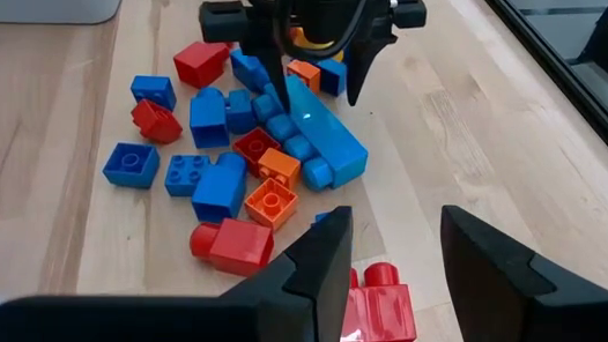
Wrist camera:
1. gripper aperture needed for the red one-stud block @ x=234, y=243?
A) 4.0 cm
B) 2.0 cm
A) 4.0 cm
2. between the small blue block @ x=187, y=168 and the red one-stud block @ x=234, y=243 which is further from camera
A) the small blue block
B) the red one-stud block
A) the small blue block
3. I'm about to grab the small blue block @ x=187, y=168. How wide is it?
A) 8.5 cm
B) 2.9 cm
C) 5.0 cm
B) 2.9 cm
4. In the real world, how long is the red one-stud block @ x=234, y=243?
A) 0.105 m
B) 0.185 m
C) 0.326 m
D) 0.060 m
D) 0.060 m
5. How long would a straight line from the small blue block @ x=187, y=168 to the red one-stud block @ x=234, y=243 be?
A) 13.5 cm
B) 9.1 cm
B) 9.1 cm
